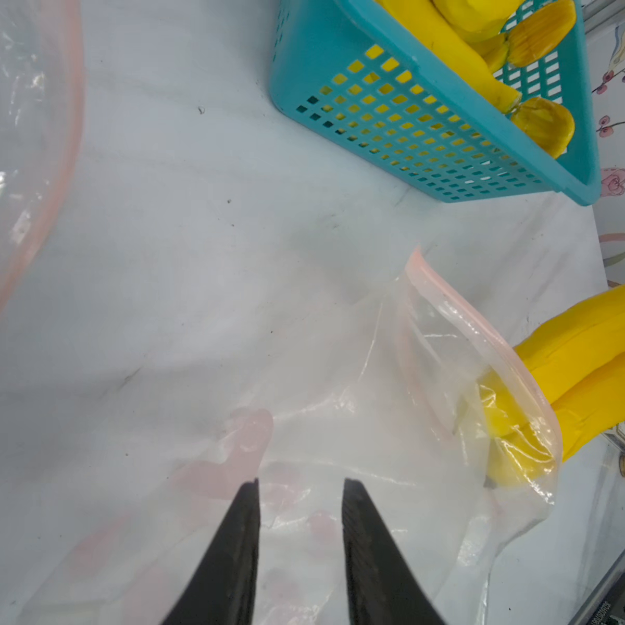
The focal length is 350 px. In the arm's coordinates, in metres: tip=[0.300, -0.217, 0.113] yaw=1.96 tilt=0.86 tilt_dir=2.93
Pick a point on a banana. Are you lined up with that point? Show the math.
Banana: pixel (455, 48)
Going straight down, the gripper lands at: (195, 448)
Gap right in the image ≈ 0.140 m
Gap up in the image ≈ 0.240 m
Image right, in the arm's axes = (cos(yaw), sin(yaw)) = (cos(1.96), sin(1.96)) = (-0.379, 0.925)
Image up, in the arm's axes = (-sin(yaw), cos(yaw)) = (-0.925, -0.379)
Move = gap right × image right + gap up × image up = 0.140 × (-0.379, 0.925) + 0.240 × (-0.925, -0.379) = (-0.275, 0.039) m
Goal = tip + move = (0.300, -0.217) + (-0.275, 0.039) = (0.025, -0.178) m
Length of the move = √((-0.275)² + 0.039²) = 0.278 m
Lined up (within 0.02 m)? 0.278 ≥ 0.02, so no
